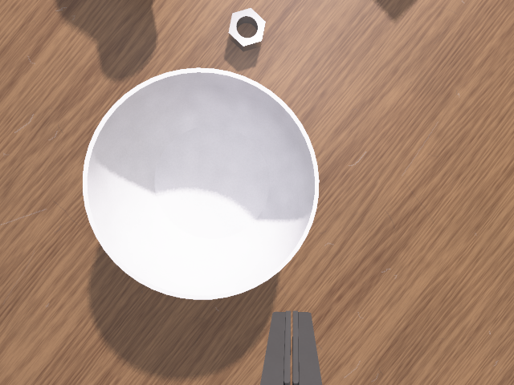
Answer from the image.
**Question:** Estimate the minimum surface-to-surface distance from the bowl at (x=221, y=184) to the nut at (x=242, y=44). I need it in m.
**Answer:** 0.035

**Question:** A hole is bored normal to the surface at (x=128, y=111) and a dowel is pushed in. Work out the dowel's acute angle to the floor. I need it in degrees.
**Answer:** 8

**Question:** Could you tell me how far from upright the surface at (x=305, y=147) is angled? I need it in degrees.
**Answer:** 6

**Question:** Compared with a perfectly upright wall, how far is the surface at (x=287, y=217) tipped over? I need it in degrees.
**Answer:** 26

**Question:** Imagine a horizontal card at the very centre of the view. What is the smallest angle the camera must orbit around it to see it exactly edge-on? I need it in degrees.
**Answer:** 86

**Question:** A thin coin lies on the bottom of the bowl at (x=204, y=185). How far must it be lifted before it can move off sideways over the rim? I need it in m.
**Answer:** 0.047

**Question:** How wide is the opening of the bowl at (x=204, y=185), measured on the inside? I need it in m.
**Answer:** 0.104

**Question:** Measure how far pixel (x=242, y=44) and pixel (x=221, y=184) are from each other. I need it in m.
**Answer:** 0.082

